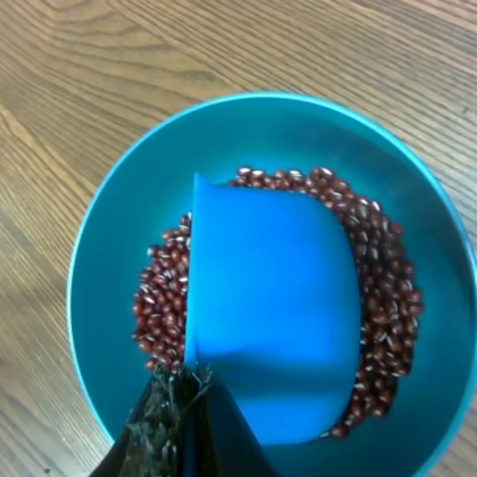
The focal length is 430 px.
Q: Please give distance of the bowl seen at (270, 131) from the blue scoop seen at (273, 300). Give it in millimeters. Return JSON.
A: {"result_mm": 107}
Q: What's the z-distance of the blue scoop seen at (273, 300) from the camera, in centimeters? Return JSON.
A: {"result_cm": 10.7}
